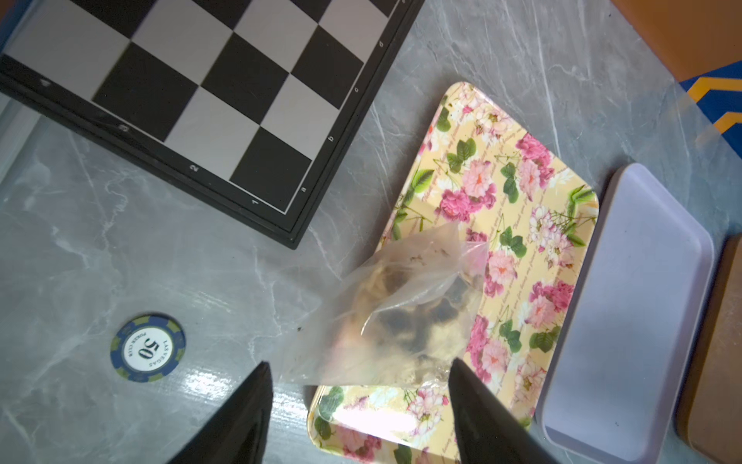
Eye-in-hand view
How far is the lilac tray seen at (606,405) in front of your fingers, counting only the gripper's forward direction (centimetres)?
~12.1 centimetres
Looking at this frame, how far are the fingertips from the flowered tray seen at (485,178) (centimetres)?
~21.0 centimetres
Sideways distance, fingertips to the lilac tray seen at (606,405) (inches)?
right 11.3 inches
